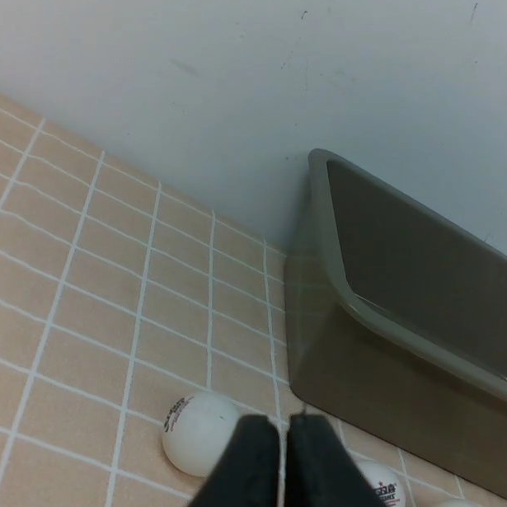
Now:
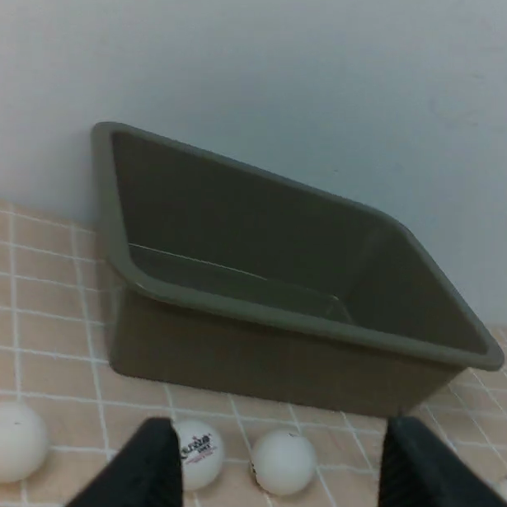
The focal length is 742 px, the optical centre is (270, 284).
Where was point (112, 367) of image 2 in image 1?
[291, 389]
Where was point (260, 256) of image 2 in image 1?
[439, 318]
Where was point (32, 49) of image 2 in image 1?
[278, 67]
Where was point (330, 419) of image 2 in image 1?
[496, 503]
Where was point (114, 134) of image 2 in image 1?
[329, 163]
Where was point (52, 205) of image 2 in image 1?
[250, 221]
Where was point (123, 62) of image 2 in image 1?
[359, 96]
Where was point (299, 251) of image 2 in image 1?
[480, 322]
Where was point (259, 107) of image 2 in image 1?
[478, 167]
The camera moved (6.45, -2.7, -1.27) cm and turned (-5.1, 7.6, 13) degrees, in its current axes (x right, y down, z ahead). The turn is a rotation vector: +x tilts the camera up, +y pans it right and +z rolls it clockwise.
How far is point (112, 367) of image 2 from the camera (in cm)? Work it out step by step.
Match in image 1: (291, 389)
Lens distortion: small
Corrected for the turn = (291, 389) rotated by (5.1, -7.6, -13) degrees = (209, 327)
Shift in x = 209 - 112 = 97 px
Pixels from centre = 209 - 270 = -61 px
Depth = (focal length * move right - pixels from centre * move ahead) / shift = (742 * 6.45 - (-61) * (-1.27)) / 97 = (4785.9 - 77.47) / 97 = 4708.43 / 97 = 48.5 cm
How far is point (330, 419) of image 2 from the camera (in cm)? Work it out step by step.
Match in image 1: (496, 503)
Lens distortion: small
Corrected for the turn = (496, 503) rotated by (5.1, -7.6, -13) degrees = (423, 385)
Shift in x = 423 - 330 = 93 px
Pixels from centre = 423 - 270 = 153 px
Depth = (focal length * move right - pixels from centre * move ahead) / shift = (742 * 6.45 - 153 * (-1.27)) / 93 = (4785.9 - (-194.31)) / 93 = 4980.21 / 93 = 53.6 cm
